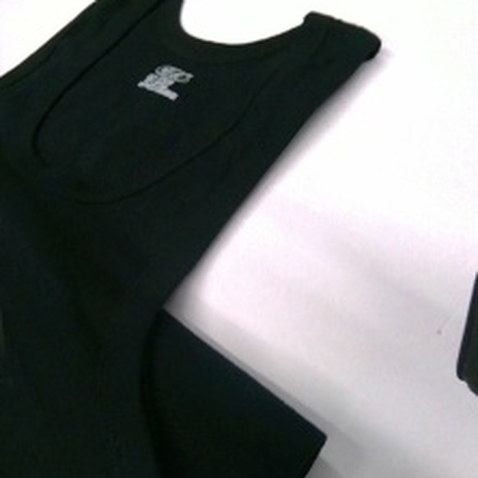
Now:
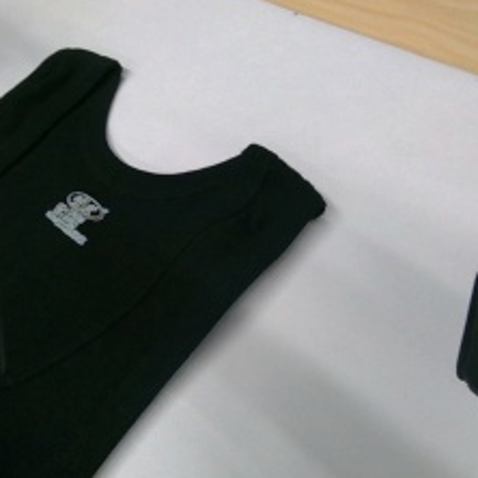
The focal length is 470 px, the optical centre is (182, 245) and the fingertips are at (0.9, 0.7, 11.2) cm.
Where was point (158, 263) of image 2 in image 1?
[241, 103]
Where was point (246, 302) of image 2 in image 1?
[311, 126]
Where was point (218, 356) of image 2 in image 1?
[293, 167]
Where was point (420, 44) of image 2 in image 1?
out of view
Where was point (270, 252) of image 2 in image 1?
[328, 88]
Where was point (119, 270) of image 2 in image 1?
[208, 111]
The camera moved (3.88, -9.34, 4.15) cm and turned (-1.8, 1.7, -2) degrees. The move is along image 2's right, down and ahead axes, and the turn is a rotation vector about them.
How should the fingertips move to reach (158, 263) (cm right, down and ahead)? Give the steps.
Match in image 1: (241, 103)
Lens distortion: small
With the camera's turn undone = (241, 103) rotated by (1.8, -1.7, 2) degrees = (233, 89)
Disparity in y = 89 - 263 = -174 px
Pixels from centre = 89 - 245 = -156 px
Depth = (focal length * move down - pixels from centre * move ahead) / disparity = (470 * (-9.34) - (-156) * 4.15) / (-174) = (-4389.8 - (-647.4)) / (-174) = -3742.4 / (-174) = 21.5 cm
Right of the camera = (x - centre x) * depth / focal length = (158 - 182) * 21.5 / 470 = -1.1 cm
Down from the camera = (y - centre y) * depth / focal length = (263 - 245) * 21.5 / 470 = 0.8 cm
Offset = (right, down, depth) - fingertips = (-1.1, 0.8, 21.5) - (0.9, 0.7, 11.2) = (-2.0, 0.1, 10.3) cm
Would the fingertips close on that exact spot? no
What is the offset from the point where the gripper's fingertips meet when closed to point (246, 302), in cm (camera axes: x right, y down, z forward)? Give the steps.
Match in image 1: (311, 126)
Lens distortion: small
With the camera's turn undone = (311, 126) rotated by (1.8, -1.7, 2) degrees = (301, 116)
Disparity in y = 116 - 302 = -186 px
Pixels from centre = 116 - 245 = -129 px
Depth = (focal length * move down - pixels from centre * move ahead) / disparity = (470 * (-9.34) - (-129) * 4.15) / (-186) = (-4389.8 - (-535.35)) / (-186) = -3854.45 / (-186) = 20.7 cm
Right of the camera = (x - centre x) * depth / focal length = (246 - 182) * 20.7 / 470 = 2.8 cm
Down from the camera = (y - centre y) * depth / focal length = (302 - 245) * 20.7 / 470 = 2.5 cm
Offset = (right, down, depth) - fingertips = (2.8, 2.5, 20.7) - (0.9, 0.7, 11.2) = (1.9, 1.8, 9.5) cm
Would the fingertips close on that exact spot? no
